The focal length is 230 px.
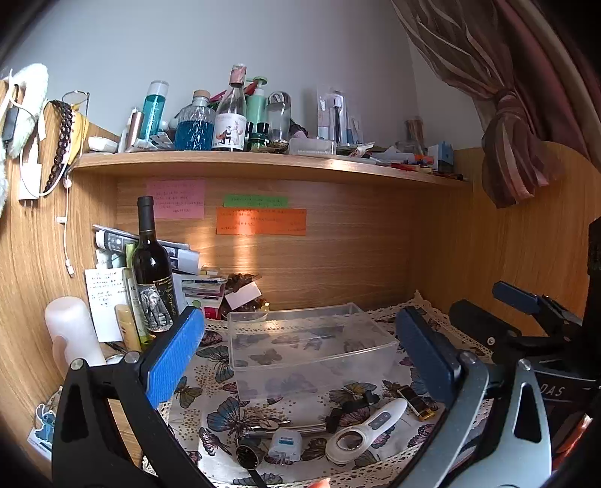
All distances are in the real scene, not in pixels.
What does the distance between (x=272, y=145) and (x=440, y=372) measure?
33.5 cm

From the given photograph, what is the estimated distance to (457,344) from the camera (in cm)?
39.1

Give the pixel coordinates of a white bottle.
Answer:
(71, 330)

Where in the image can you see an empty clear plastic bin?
(312, 349)

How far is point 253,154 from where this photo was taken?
0.28 metres

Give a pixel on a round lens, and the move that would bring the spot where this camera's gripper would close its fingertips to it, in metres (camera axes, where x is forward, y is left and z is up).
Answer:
(366, 432), offset (0.061, -0.076, -0.185)

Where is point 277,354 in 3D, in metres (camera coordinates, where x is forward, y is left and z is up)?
(0.392, 0.045, -0.208)

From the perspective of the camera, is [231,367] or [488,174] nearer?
[231,367]

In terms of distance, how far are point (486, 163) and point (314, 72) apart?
476 mm

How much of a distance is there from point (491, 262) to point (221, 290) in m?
0.55

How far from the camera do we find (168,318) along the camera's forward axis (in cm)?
31.8

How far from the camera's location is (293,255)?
1.809 feet

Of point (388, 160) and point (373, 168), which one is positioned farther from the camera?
point (388, 160)

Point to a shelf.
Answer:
(263, 165)

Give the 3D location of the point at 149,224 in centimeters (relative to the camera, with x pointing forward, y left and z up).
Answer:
(30.2, 23.6, 2.8)

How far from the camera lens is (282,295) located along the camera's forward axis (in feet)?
1.84

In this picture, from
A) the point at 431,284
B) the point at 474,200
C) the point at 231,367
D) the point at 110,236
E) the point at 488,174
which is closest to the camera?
the point at 231,367

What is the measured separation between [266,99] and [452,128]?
0.48 meters

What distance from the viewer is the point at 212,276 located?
1.411 feet

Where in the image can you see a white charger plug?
(286,445)

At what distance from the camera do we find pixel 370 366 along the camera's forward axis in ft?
1.05

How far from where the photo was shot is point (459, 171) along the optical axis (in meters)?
0.42

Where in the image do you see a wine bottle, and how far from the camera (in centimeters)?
(152, 274), 29.9 centimeters
